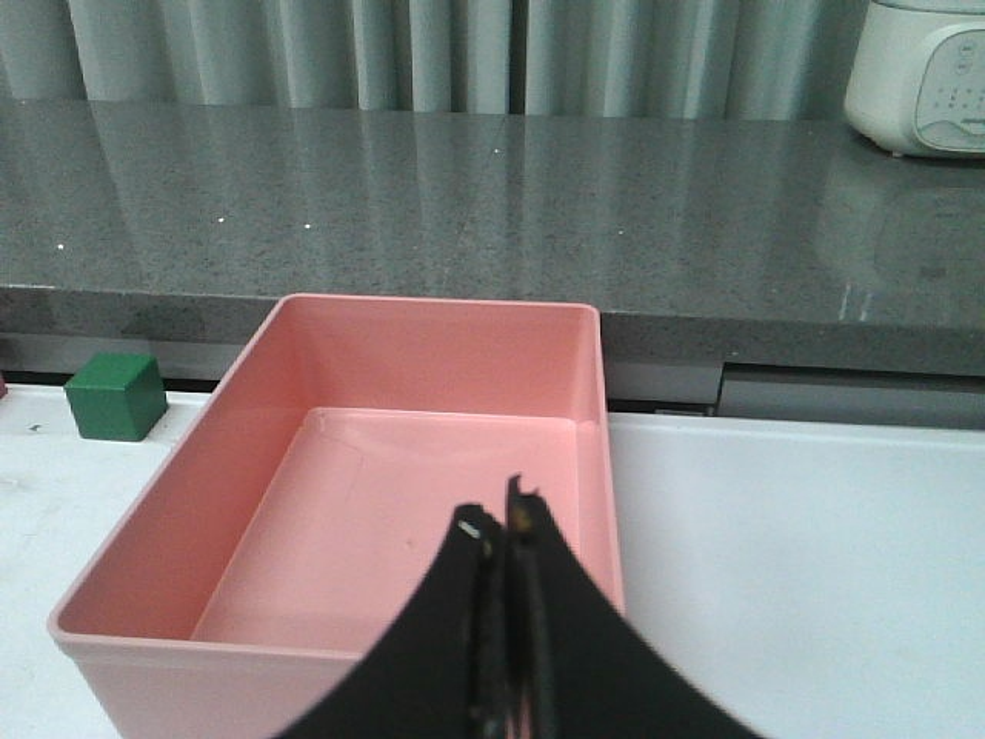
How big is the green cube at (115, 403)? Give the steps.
Real span ≈ 6.6 cm
Edges: (114, 440), (118, 355)
Span in the image = √((118 − 114)² + (440 − 355)²) = 85 px
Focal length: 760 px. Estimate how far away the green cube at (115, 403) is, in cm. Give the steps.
Distance = focal length × real span / span in the image = 760 × 6.6 / 85 = 59.0 cm
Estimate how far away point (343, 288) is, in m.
0.612
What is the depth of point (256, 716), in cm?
32.9
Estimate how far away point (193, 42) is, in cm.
114.0
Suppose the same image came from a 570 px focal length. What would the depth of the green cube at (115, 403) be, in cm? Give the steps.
Distance = focal length × real span / span in the image = 570 × 6.6 / 85 = 44.3 cm
